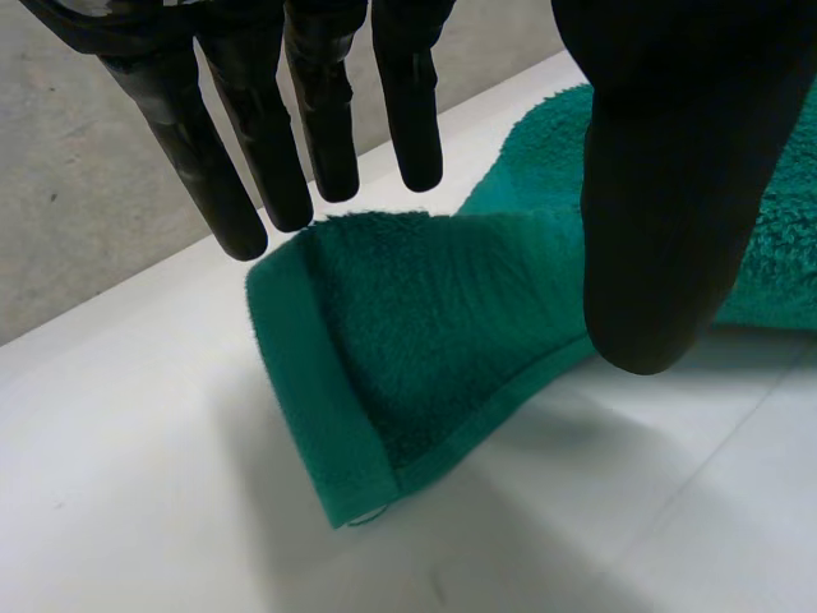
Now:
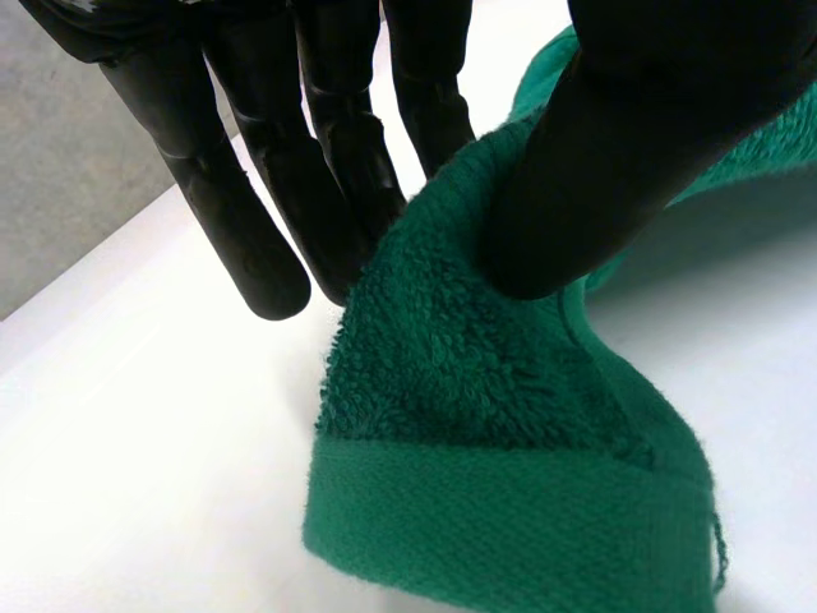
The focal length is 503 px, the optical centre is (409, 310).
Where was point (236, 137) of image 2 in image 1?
[175, 255]
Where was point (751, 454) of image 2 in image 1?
out of view
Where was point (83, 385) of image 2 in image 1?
out of view
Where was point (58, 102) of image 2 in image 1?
out of view
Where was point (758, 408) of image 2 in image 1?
out of view
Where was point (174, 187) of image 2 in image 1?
[87, 302]
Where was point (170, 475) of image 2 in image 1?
out of view
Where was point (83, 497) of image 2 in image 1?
out of view
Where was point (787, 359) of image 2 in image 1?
out of view
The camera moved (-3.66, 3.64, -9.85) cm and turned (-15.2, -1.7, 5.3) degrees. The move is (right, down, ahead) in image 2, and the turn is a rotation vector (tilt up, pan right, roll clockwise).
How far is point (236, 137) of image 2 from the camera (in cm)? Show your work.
Same point in image 1: (175, 255)
Lens distortion: small
Without the rotation = (175, 255) rotated by (15.2, 1.7, -5.3) degrees = (169, 138)
Disparity in x = 169 - 236 = -67 px
Pixels from centre = 169 - 409 = -240 px
Depth = (focal length * move right - pixels from centre * move ahead) / disparity = (503 * (-3.66) - (-240) * (-9.85)) / (-67) = (-1840.98 - 2364) / (-67) = -4204.98 / (-67) = 62.8 cm
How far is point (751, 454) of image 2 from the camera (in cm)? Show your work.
Same point in image 1: out of view, so can't triangulate
Depth: about 18.3 cm
